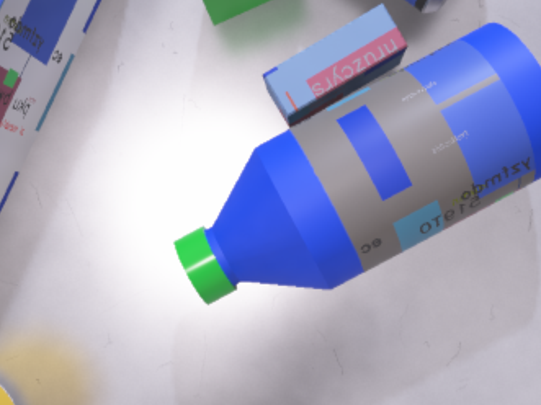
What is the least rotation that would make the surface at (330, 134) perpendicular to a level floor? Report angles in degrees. 52
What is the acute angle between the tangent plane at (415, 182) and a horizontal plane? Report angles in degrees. 19
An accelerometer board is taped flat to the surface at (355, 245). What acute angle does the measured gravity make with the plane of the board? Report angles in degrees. 49
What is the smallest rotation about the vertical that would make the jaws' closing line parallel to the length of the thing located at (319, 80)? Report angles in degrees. 30
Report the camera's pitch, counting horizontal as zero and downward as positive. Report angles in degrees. 85
